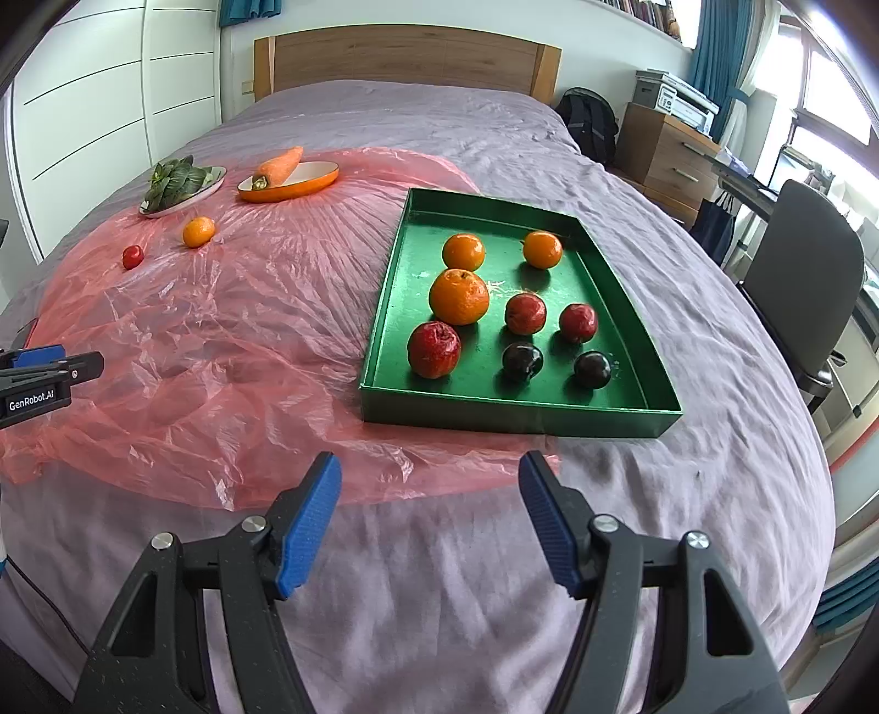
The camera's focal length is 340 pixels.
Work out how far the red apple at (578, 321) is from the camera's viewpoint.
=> Looks like 9.7 inches.
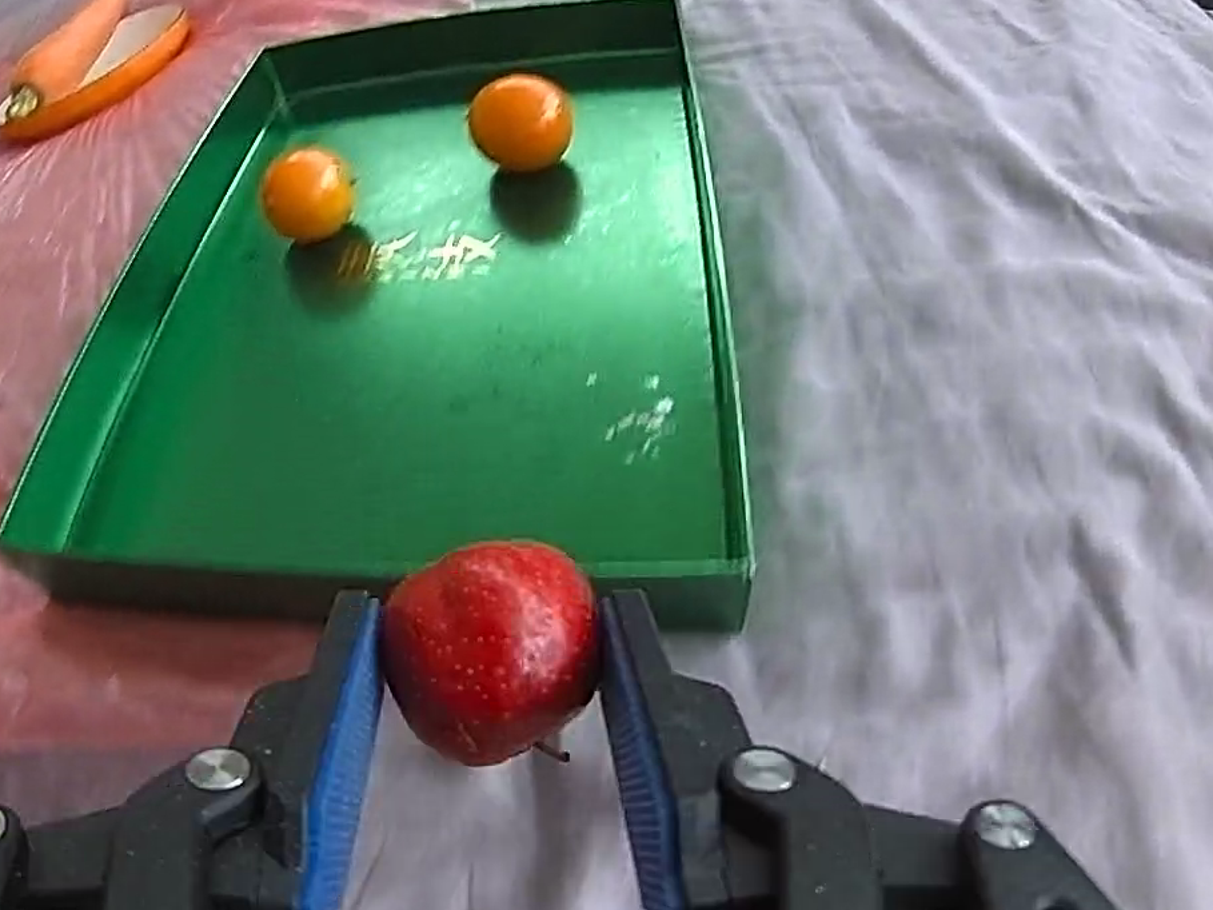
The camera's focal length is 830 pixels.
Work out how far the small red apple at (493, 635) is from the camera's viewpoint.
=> Looks like 4.2 inches.
